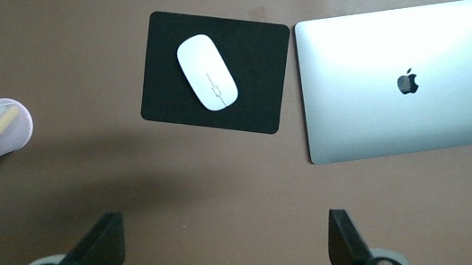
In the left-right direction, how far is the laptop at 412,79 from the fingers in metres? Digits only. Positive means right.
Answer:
0.25
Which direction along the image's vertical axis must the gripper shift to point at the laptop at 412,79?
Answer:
up
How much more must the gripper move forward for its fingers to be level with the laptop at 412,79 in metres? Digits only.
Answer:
0.35
